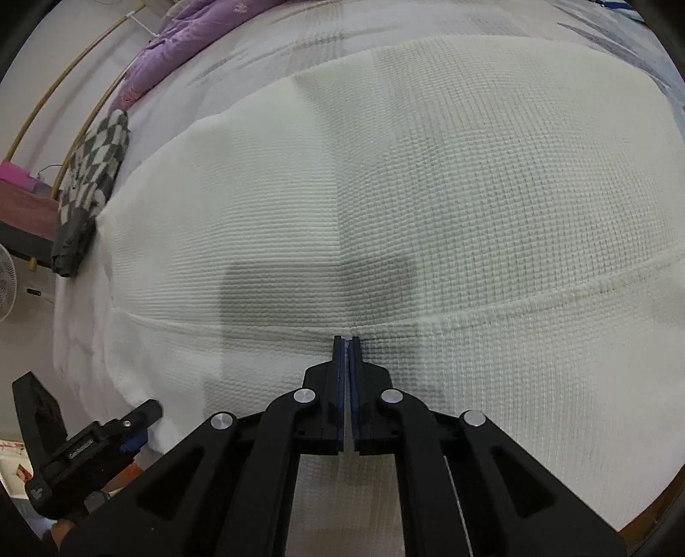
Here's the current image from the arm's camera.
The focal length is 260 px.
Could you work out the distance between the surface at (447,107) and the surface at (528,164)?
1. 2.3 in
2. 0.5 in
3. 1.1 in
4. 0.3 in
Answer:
1
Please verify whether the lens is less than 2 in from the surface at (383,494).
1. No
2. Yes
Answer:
1
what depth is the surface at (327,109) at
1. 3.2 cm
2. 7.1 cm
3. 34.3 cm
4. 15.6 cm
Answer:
4
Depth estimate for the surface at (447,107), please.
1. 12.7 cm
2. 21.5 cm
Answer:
1
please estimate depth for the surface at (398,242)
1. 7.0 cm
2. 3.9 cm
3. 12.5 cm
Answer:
3
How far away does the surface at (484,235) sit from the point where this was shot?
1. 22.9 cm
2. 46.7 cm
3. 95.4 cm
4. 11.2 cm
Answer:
4
